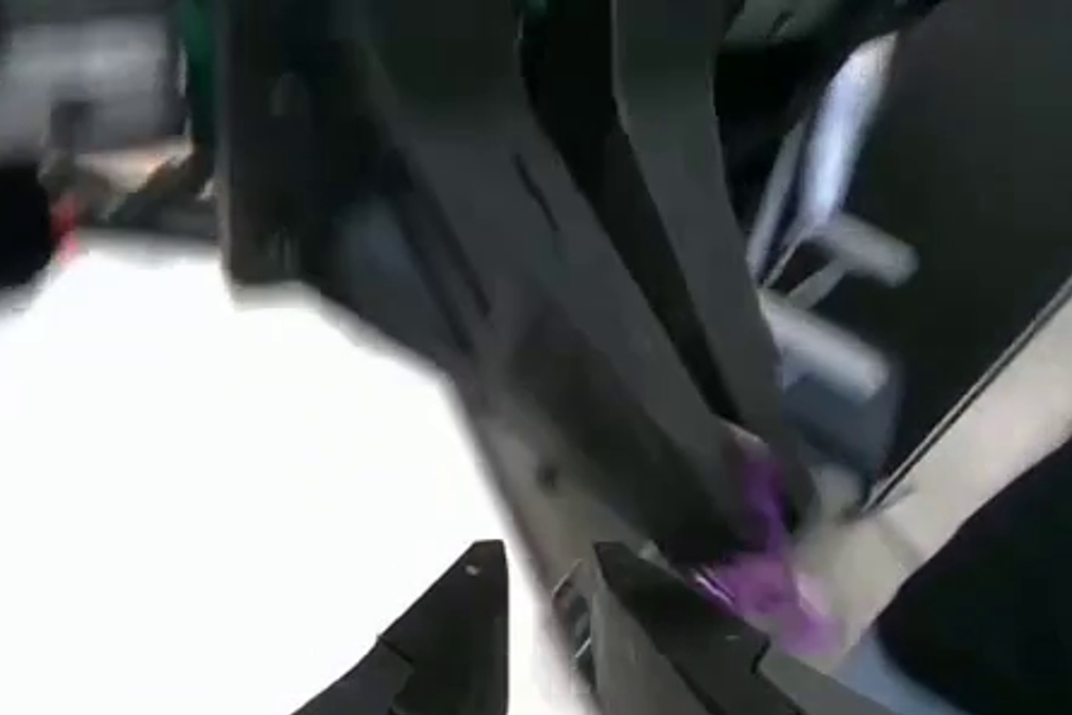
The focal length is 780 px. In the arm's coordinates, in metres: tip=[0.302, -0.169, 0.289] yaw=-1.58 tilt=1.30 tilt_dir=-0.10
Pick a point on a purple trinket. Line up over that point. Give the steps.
Purple trinket: at (760, 574)
Going straight down, the gripper lands at: (553, 577)
Gap right in the image ≈ 0.013 m
Gap up in the image ≈ -0.017 m
Image right, in the arm's axes = (cos(yaw), sin(yaw)) = (cos(-1.58), sin(-1.58)) = (-0.009, -1.000)
Image up, in the arm's axes = (-sin(yaw), cos(yaw)) = (1.000, -0.009)
Move = gap right × image right + gap up × image up = 0.013 × (-0.009, -1.000) + (-0.017) × (1.000, -0.009) = (-0.017, -0.013) m
New position = tip + move = (0.302, -0.169) + (-0.017, -0.013) = (0.285, -0.182) m
Length of the move = √((-0.017)² + (-0.013)²) = 0.021 m
Lined up already (within 0.02 m)? 0.021 ≥ 0.02, so no
